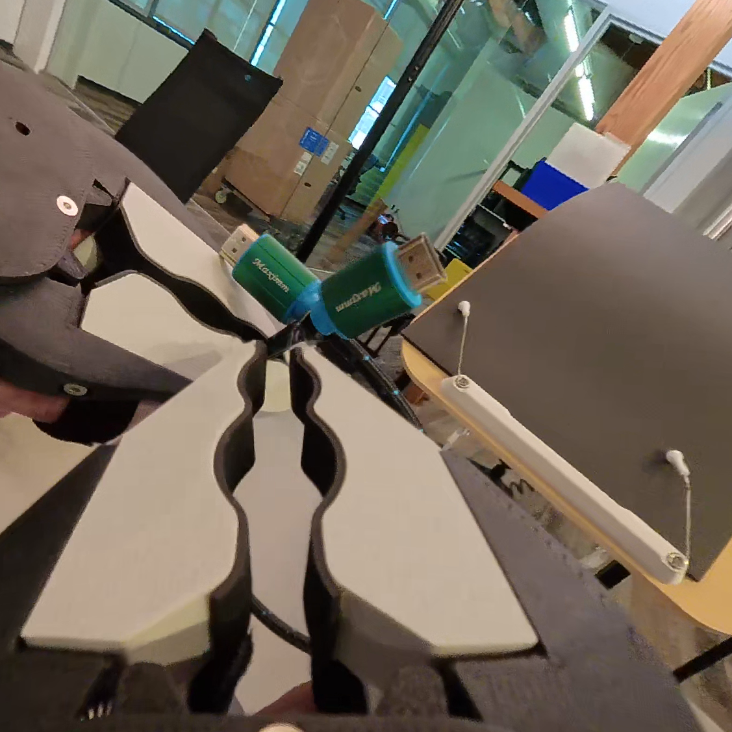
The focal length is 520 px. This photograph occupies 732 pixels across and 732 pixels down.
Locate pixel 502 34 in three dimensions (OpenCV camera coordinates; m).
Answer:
(1.068, -2.742, 4.830)

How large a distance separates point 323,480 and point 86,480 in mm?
45

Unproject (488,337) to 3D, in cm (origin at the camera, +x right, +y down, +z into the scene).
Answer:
(10.3, -2.3, 49.3)

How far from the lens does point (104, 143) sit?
0.523 ft

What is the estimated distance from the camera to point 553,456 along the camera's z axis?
1.384 ft

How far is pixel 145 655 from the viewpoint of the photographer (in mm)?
57

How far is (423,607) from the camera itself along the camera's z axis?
0.068 meters

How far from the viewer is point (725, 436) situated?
1.547 feet

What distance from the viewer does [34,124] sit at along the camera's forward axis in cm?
13.4

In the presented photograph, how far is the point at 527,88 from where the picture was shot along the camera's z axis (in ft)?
15.581

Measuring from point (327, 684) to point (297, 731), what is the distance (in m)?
0.305

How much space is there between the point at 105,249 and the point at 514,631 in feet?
0.498

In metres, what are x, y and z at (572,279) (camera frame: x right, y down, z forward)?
(0.189, -0.079, 0.546)

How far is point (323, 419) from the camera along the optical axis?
10.3 centimetres

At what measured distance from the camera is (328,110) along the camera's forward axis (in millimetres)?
3757
